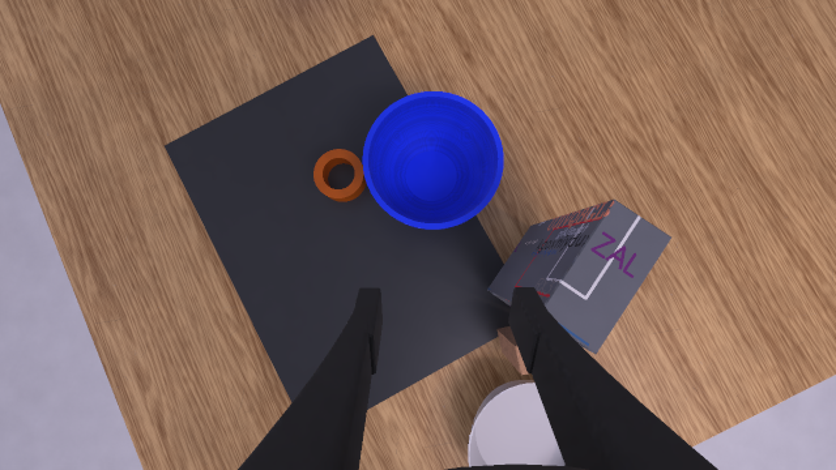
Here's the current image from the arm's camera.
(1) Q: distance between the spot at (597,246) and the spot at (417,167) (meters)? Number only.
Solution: 0.198
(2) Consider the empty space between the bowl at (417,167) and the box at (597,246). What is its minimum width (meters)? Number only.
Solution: 0.052
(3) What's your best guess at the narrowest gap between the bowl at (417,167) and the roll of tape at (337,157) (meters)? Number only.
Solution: 0.017
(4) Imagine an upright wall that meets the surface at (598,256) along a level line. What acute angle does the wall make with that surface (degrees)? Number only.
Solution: 90
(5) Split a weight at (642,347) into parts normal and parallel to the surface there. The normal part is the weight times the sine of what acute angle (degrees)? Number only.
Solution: 90
